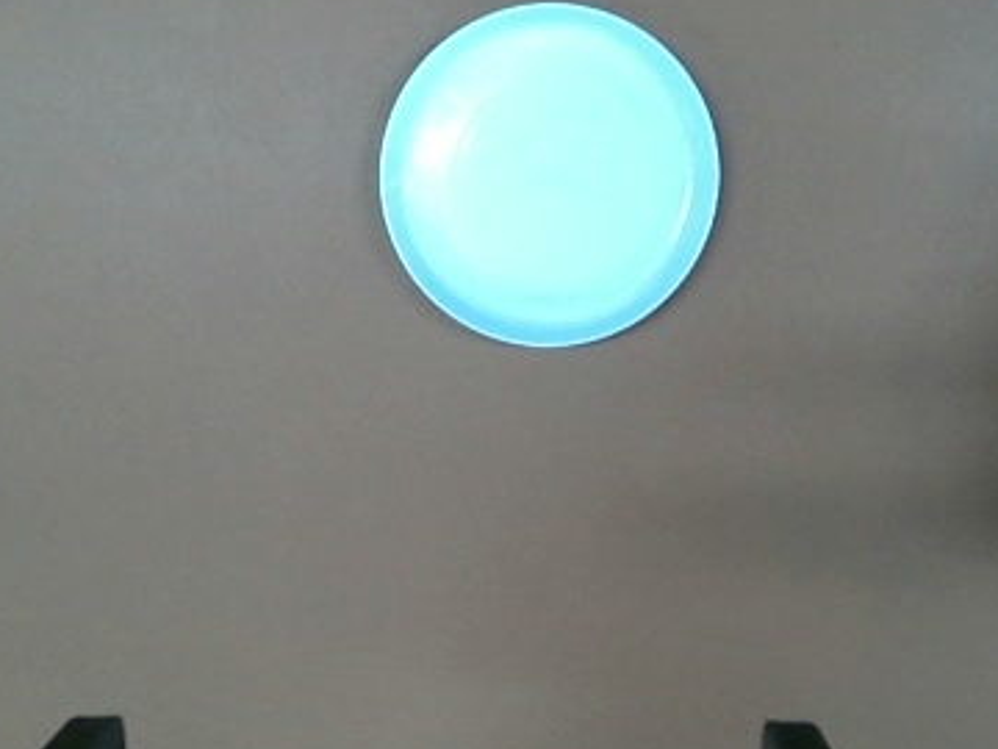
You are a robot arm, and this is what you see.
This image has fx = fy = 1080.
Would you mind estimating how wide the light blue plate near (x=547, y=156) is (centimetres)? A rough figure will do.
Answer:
~19 cm
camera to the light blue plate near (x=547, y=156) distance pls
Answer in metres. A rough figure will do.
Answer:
~0.60 m
